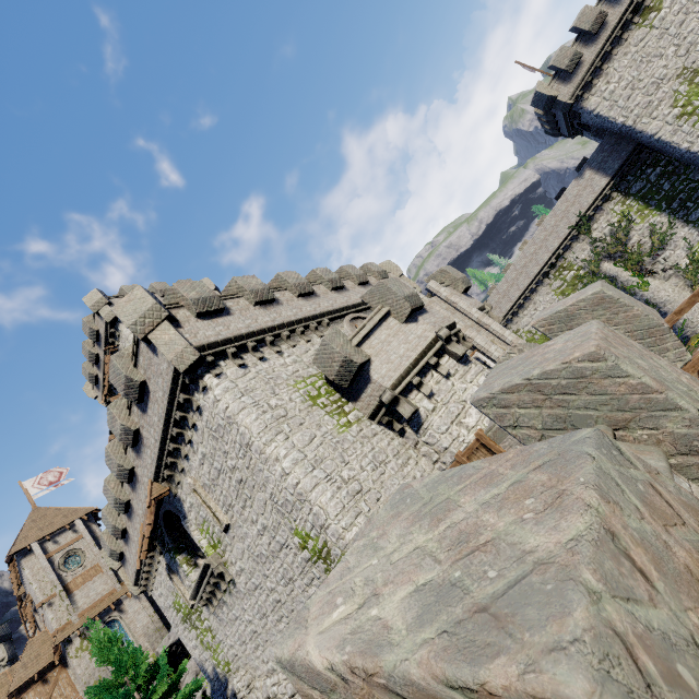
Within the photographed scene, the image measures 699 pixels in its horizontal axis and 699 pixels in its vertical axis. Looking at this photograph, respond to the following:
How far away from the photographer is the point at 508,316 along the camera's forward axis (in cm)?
3881

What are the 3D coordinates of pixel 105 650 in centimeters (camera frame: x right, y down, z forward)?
(-1144, 1410, 1638)

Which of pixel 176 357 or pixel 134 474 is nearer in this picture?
pixel 176 357

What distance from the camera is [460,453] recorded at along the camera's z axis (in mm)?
11031

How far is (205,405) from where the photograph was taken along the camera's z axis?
12828 mm

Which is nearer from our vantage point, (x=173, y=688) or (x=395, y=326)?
(x=395, y=326)

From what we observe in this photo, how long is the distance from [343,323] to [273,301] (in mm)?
4121

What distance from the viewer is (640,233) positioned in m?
31.3

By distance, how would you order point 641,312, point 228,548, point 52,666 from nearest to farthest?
point 641,312 < point 228,548 < point 52,666

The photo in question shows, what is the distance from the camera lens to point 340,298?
68.6ft

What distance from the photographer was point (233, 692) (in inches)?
684

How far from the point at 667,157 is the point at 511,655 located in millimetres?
41994

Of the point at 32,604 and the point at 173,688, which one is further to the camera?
the point at 32,604

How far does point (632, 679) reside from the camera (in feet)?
2.60

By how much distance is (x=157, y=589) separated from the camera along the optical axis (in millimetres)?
21391

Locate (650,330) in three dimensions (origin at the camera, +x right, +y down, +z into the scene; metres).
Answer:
(5.16, -0.33, 5.99)

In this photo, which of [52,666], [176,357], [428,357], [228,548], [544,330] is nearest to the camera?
[544,330]

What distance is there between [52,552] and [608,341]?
45.6 metres

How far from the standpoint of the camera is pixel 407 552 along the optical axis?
1643mm

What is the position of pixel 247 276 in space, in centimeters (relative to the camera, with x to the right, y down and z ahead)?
(-506, -360, 1731)

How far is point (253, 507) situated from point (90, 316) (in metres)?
26.1

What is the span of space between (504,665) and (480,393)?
10.5 ft

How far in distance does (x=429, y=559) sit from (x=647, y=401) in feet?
8.86
